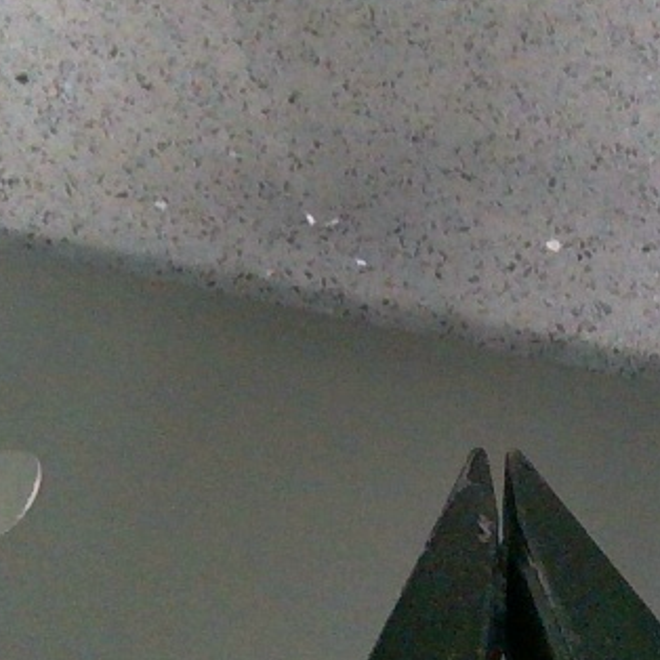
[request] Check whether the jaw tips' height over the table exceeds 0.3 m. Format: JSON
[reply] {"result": false}
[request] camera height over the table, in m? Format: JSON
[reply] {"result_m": 0.237}
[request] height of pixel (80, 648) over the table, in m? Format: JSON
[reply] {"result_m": 0.016}
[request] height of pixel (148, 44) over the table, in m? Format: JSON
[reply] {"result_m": 0.000}
